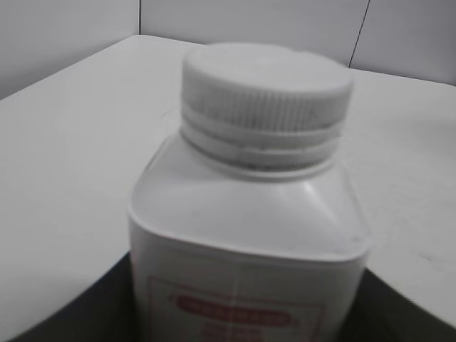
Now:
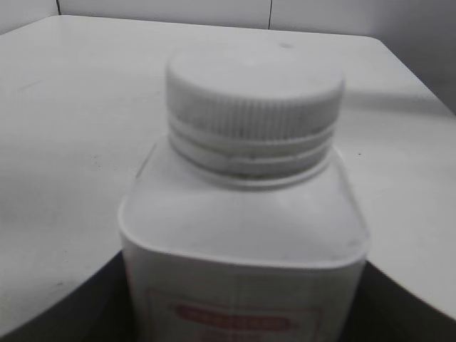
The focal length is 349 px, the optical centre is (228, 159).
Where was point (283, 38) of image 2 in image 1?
[369, 79]
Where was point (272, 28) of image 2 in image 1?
[352, 66]
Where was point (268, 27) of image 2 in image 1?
[349, 65]
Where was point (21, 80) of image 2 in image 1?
[152, 105]
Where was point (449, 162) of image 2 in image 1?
out of view
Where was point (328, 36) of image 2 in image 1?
[410, 81]
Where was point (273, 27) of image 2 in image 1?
[352, 66]
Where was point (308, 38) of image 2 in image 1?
[393, 81]
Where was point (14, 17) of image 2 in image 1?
[106, 35]
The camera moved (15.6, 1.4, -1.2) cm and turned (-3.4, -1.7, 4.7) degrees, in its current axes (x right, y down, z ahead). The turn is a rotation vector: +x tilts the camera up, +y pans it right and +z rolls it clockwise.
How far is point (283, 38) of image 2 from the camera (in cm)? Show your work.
Match in image 1: (369, 79)
Lens distortion: small
Without the rotation = (369, 79) rotated by (3.4, 1.7, -4.7) degrees = (376, 44)
Disparity in x = 376 − 283 = 93 px
Pixels from centre = 376 − 228 = 148 px
Depth = (focal length × move right − pixels from centre × move ahead) / disparity = (349 × 15.6 − 148 × (-1.2)) / 93 = (5444.4 − (-177.6)) / 93 = 5622 / 93 = 60.5 cm
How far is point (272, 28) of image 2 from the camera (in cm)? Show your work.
Match in image 1: (352, 66)
Lens distortion: small
Without the rotation = (352, 66) rotated by (3.4, 1.7, -4.7) degrees = (357, 32)
Disparity in x = 357 − 272 = 85 px
Pixels from centre = 357 − 228 = 129 px
Depth = (focal length × move right − pixels from centre × move ahead) / disparity = (349 × 15.6 − 129 × (-1.2)) / 85 = (5444.4 − (-154.8)) / 85 = 5599.2 / 85 = 65.9 cm
